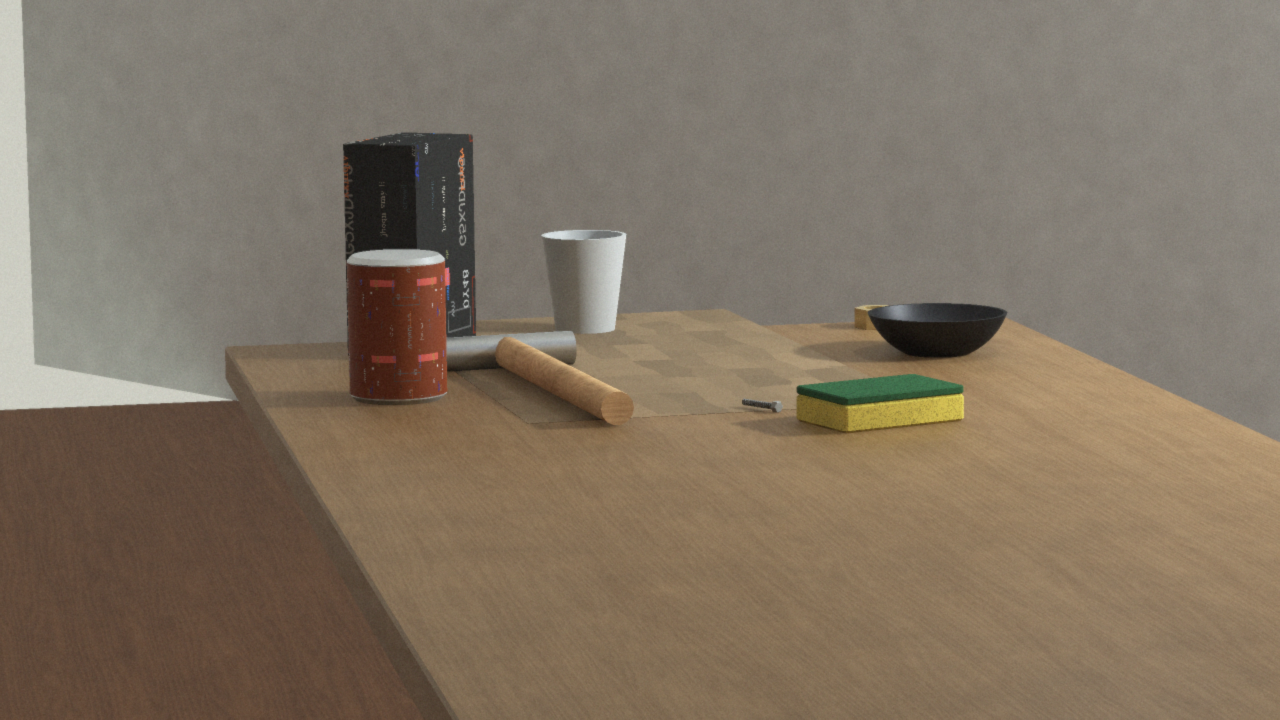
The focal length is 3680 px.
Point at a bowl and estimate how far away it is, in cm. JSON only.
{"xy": [937, 327], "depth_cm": 293.9}
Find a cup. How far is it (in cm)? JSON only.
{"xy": [584, 278], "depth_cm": 311.2}
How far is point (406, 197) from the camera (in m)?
2.97
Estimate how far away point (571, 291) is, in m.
3.12
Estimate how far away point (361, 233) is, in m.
2.99
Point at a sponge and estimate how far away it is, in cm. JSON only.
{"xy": [879, 403], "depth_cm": 263.0}
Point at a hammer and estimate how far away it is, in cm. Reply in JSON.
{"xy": [542, 368], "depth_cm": 280.3}
